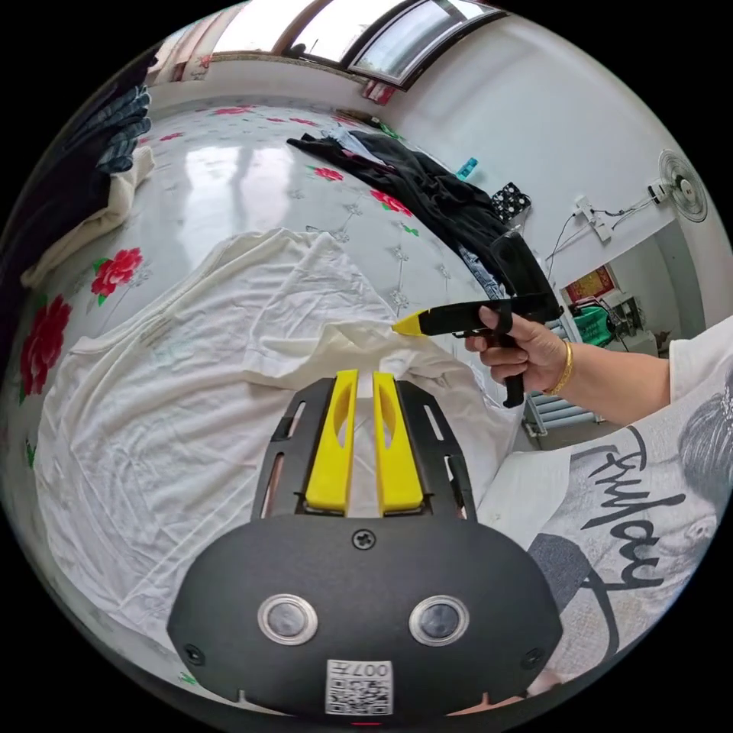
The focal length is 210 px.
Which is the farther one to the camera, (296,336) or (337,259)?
(337,259)

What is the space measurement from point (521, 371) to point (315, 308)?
28.3 centimetres

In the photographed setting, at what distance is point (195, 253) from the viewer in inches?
9.60

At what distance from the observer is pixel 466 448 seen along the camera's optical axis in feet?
1.15

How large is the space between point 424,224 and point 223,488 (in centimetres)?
83.6

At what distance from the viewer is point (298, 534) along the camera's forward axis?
0.05 meters

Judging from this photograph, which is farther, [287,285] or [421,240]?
[421,240]

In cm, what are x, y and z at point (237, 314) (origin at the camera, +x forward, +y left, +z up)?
(24.7, 17.5, 7.8)

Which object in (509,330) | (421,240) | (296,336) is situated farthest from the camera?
(421,240)

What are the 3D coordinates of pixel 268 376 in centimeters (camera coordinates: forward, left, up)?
(23.3, 11.7, -0.4)

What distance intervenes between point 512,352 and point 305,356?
0.790 ft

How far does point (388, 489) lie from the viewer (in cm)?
6.5

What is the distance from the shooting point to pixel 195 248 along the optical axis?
245 mm

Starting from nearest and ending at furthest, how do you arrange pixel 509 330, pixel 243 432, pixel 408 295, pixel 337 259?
pixel 509 330, pixel 243 432, pixel 337 259, pixel 408 295

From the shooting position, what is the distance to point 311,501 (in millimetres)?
60

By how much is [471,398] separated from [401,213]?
1.955ft

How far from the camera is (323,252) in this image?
0.33 metres

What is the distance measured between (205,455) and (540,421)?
2972 mm

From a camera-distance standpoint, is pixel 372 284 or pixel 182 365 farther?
pixel 372 284

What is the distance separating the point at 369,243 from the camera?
426 millimetres

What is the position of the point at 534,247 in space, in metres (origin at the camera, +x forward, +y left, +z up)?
(1.397, -1.507, 1.143)

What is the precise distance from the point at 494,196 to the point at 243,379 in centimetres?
225.9

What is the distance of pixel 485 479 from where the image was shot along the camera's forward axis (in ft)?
1.15
